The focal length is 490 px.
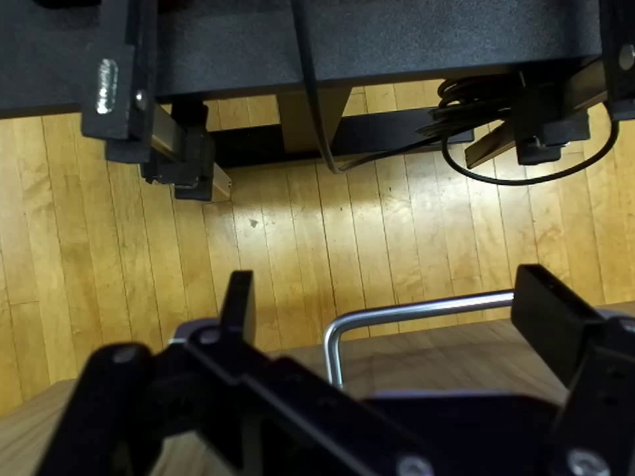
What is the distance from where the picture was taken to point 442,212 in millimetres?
928

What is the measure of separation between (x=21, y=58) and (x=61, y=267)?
30.93 inches

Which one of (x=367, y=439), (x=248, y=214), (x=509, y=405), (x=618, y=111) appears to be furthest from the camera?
(x=248, y=214)

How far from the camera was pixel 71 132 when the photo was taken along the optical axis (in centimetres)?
91.0

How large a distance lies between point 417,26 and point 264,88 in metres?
0.07

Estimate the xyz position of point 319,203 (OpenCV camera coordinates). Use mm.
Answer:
(4, -64, 914)

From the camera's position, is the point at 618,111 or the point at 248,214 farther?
the point at 248,214

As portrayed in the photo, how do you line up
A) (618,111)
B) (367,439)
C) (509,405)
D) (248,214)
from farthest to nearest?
(248,214) → (618,111) → (509,405) → (367,439)

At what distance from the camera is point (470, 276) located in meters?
0.94

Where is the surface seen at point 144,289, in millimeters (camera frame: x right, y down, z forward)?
(-328, 97, 902)

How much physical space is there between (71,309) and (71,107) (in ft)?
2.61

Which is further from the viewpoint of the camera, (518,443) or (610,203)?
(610,203)

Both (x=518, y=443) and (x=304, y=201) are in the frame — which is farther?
(x=304, y=201)

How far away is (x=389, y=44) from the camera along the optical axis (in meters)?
0.21

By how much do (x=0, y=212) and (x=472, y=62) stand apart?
3.161 feet

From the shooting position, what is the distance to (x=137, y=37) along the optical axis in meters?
0.18

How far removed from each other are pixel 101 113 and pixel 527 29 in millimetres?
178

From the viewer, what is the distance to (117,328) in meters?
0.90

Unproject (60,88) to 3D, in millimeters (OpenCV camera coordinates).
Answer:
(-115, -67, 211)

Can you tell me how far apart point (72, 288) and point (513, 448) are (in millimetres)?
955

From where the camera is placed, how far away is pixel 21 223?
35.42 inches

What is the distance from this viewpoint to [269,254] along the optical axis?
910 millimetres

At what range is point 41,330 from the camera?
0.89m
